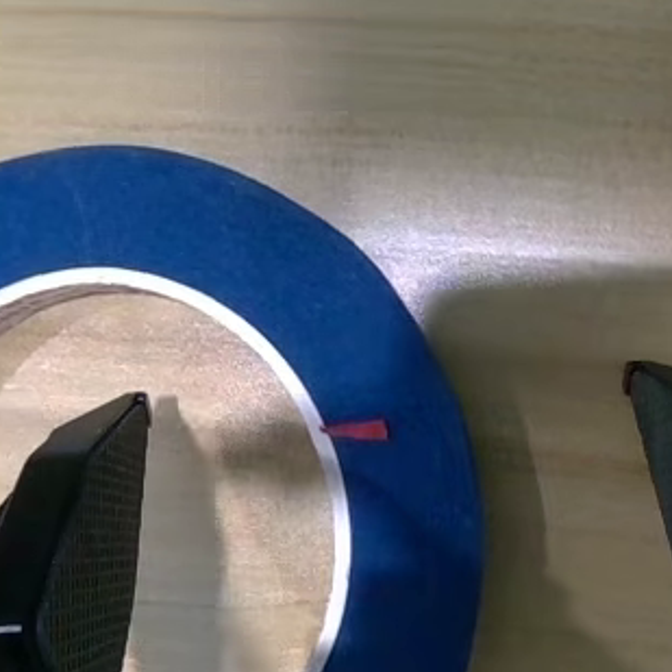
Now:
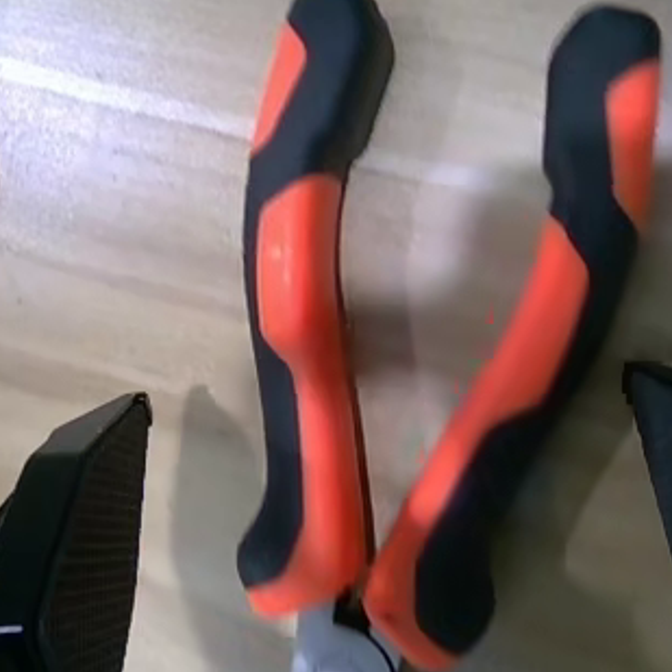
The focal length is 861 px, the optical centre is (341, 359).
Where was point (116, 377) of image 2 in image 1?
out of view
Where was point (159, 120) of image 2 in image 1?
out of view
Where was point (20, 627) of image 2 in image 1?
on the gripper
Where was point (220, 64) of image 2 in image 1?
out of view
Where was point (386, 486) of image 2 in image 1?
out of view
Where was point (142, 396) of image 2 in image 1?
on the gripper
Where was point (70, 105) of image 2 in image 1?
out of view
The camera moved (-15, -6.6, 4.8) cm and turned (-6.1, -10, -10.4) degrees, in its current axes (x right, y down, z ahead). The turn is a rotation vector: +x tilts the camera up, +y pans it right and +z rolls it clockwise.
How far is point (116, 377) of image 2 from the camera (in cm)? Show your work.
Same point in image 1: out of view, so can't triangulate
Estimated depth ≈ 14.5 cm
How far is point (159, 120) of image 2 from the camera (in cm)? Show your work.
Same point in image 1: out of view, so can't triangulate
Estimated depth ≈ 13.9 cm
